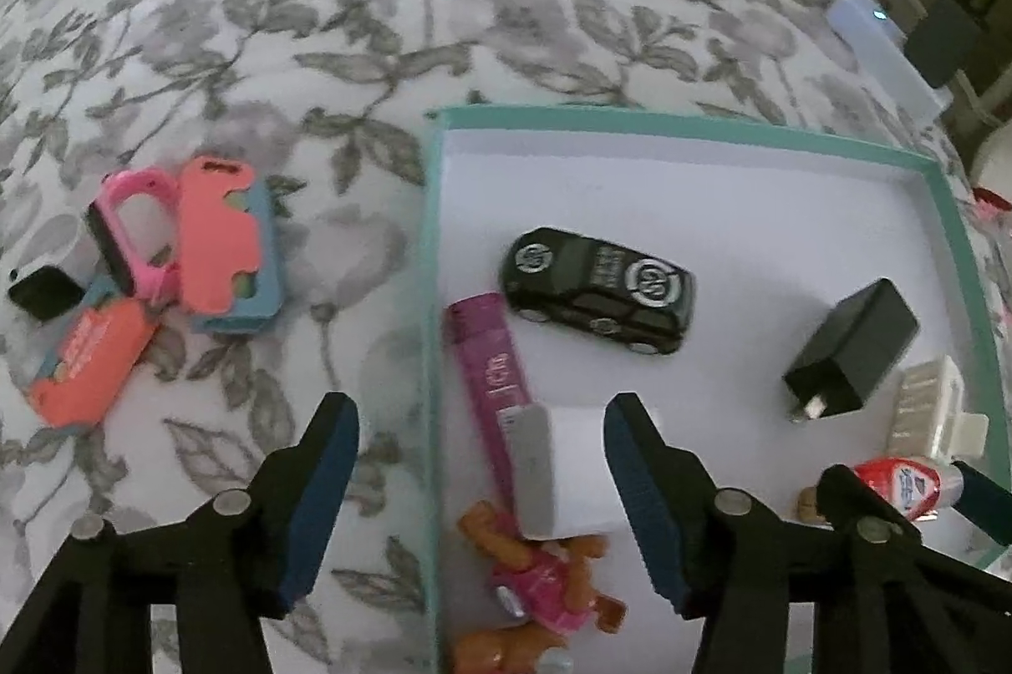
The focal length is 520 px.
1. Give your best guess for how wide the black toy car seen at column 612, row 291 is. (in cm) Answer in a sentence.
Side to side, the width of the black toy car seen at column 612, row 291 is about 3.2cm.
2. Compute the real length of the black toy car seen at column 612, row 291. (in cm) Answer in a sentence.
Measured along its longest side, the black toy car seen at column 612, row 291 is about 7.0cm.
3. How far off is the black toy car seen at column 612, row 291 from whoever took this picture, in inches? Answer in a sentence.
The z-distance from the camera to the black toy car seen at column 612, row 291 is 6.6in.
